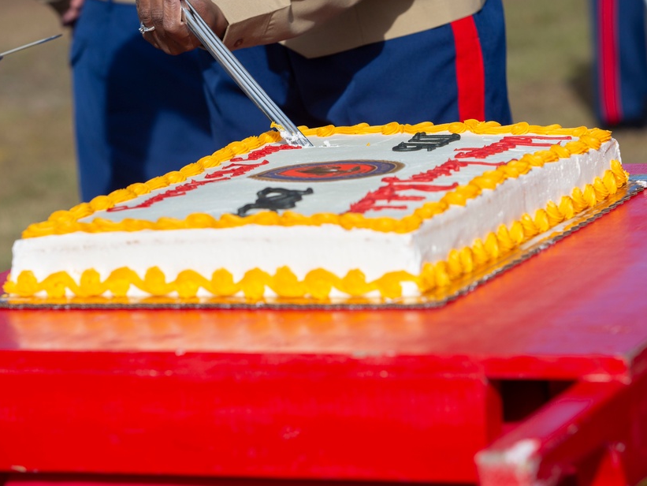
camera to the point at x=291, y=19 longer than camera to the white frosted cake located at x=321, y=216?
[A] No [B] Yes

B

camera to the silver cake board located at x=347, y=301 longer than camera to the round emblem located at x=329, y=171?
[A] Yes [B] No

B

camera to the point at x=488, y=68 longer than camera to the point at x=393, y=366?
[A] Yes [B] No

A

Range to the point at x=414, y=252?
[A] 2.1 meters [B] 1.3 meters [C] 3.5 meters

B

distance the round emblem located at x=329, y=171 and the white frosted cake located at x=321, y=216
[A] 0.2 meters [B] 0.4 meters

A

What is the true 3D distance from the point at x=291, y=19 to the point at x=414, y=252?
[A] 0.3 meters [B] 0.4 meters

B

